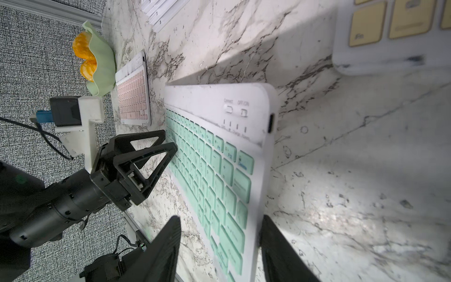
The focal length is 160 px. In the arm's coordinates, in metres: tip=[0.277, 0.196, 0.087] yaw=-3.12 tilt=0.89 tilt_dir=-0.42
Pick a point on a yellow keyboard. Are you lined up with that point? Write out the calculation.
Yellow keyboard: pixel (390, 48)
Where the gripper would land if it went straight down: (234, 218)
Error right in the picture ≈ 0.060 m
Error up in the picture ≈ 0.097 m
Picture right, in the arm's axes = (cos(yaw), sin(yaw)) = (cos(-3.12), sin(-3.12)) = (-1.000, -0.022)
Picture up, in the arm's axes = (-sin(yaw), cos(yaw)) = (0.022, -1.000)
Move = error right * picture right + error up * picture up = 0.060 * (-1.000, -0.022) + 0.097 * (0.022, -1.000) = (-0.058, -0.098) m
New position = tip + move = (0.277, 0.196) + (-0.058, -0.098) = (0.219, 0.098) m
Length of the move = sqrt((-0.058)^2 + (-0.098)^2) = 0.114 m
Lined up (within 0.02 m)? 0.114 >= 0.02, so no
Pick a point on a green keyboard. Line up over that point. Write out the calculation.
Green keyboard: pixel (220, 159)
Where the gripper would land if it went straight down: (234, 218)
Error right in the picture ≈ -0.020 m
Error up in the picture ≈ 0.031 m
Picture right, in the arm's axes = (cos(yaw), sin(yaw)) = (cos(-3.12), sin(-3.12)) = (-1.000, -0.022)
Picture up, in the arm's axes = (-sin(yaw), cos(yaw)) = (0.022, -1.000)
Move = error right * picture right + error up * picture up = -0.020 * (-1.000, -0.022) + 0.031 * (0.022, -1.000) = (0.021, -0.031) m
New position = tip + move = (0.277, 0.196) + (0.021, -0.031) = (0.298, 0.165) m
Length of the move = sqrt(0.021^2 + (-0.031)^2) = 0.037 m
Lined up already (within 0.02 m)? 0.037 >= 0.02, so no
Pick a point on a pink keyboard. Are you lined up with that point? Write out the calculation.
Pink keyboard: pixel (133, 98)
Where the gripper would land if it went straight down: (234, 218)
Error right in the picture ≈ -0.404 m
Error up in the picture ≈ 0.104 m
Picture right, in the arm's axes = (cos(yaw), sin(yaw)) = (cos(-3.12), sin(-3.12)) = (-1.000, -0.022)
Picture up, in the arm's axes = (-sin(yaw), cos(yaw)) = (0.022, -1.000)
Move = error right * picture right + error up * picture up = -0.404 * (-1.000, -0.022) + 0.104 * (0.022, -1.000) = (0.406, -0.095) m
New position = tip + move = (0.277, 0.196) + (0.406, -0.095) = (0.683, 0.101) m
Length of the move = sqrt(0.406^2 + (-0.095)^2) = 0.417 m
Lined up (within 0.02 m)? 0.417 >= 0.02, so no
